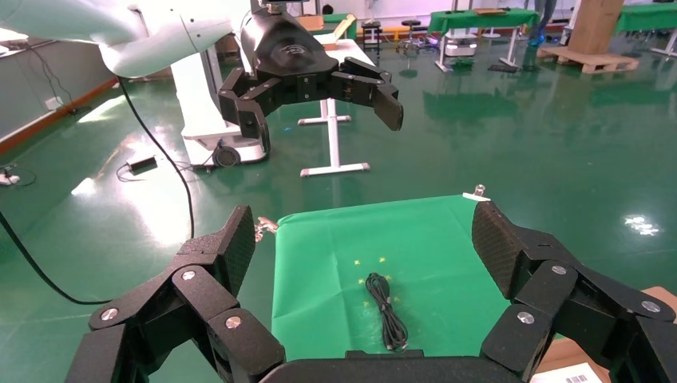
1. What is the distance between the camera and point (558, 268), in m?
0.098
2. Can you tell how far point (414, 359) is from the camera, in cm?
6.8
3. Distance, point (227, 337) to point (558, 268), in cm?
9.0
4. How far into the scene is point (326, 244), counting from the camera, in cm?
87.1
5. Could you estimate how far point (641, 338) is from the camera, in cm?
7.9
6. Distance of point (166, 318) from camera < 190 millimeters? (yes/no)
yes
